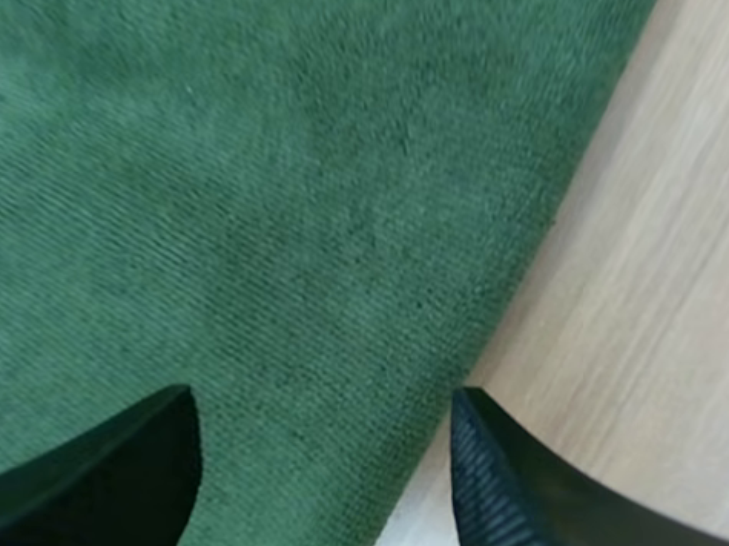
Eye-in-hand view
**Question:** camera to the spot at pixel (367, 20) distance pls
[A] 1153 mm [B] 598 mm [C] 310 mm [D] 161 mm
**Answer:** D

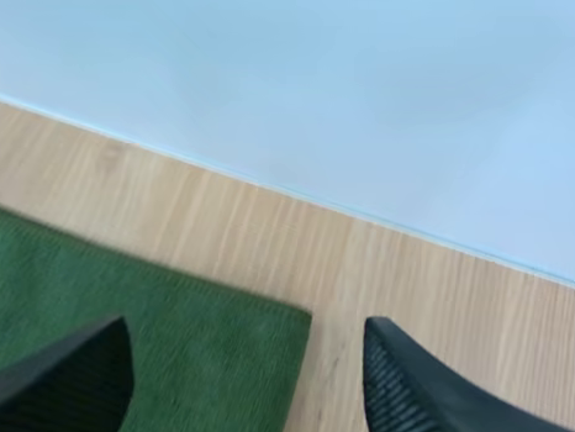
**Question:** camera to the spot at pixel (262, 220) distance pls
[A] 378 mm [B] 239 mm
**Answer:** B

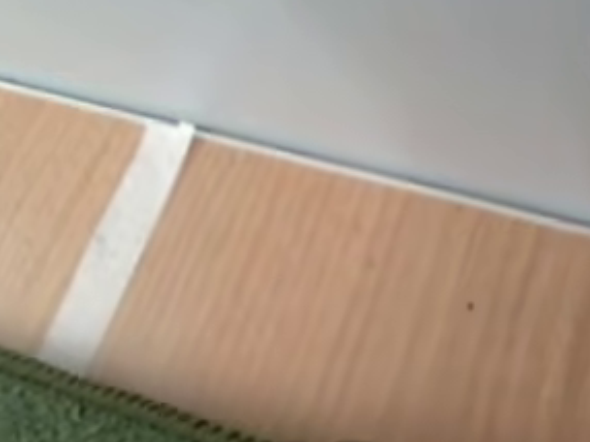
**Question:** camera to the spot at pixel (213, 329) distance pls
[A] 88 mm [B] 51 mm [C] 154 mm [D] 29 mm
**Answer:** C

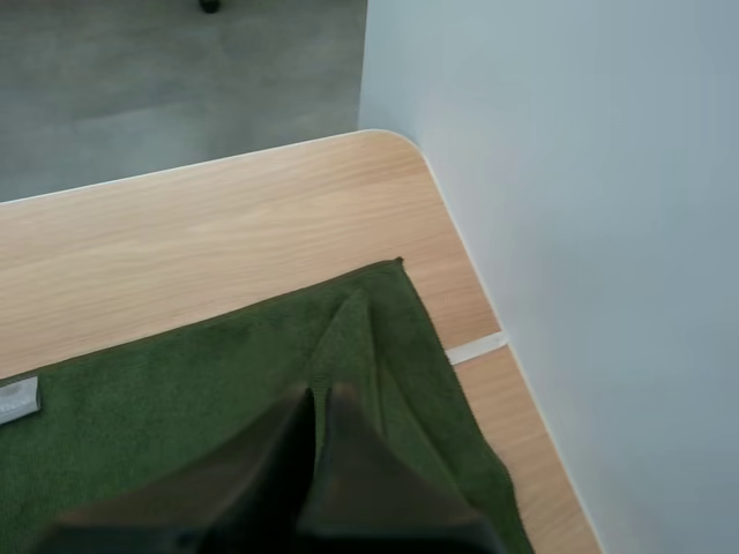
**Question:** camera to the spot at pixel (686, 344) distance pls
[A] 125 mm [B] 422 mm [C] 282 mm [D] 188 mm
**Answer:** D

